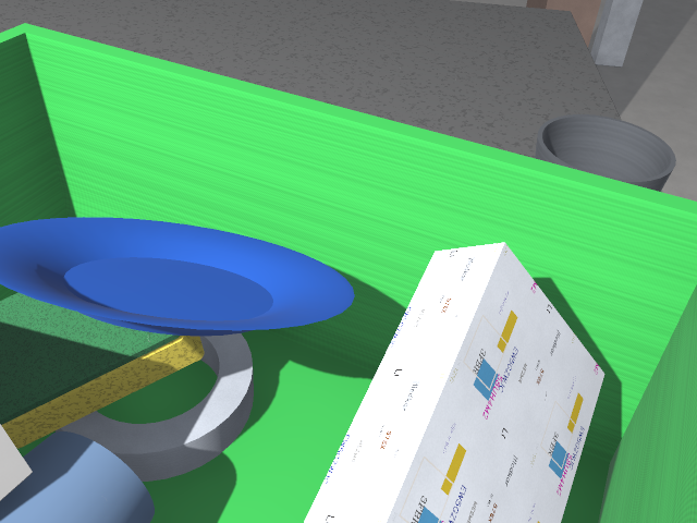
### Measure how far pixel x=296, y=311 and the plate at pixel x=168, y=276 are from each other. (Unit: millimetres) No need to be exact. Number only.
75

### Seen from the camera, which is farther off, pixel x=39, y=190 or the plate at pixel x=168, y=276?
pixel x=39, y=190

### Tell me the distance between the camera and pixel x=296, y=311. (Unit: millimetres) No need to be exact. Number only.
294

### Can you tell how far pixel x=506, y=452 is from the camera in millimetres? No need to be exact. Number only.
268

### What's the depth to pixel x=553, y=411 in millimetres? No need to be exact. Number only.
293

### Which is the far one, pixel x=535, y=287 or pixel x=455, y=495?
pixel x=535, y=287

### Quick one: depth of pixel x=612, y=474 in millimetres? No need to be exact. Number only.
374

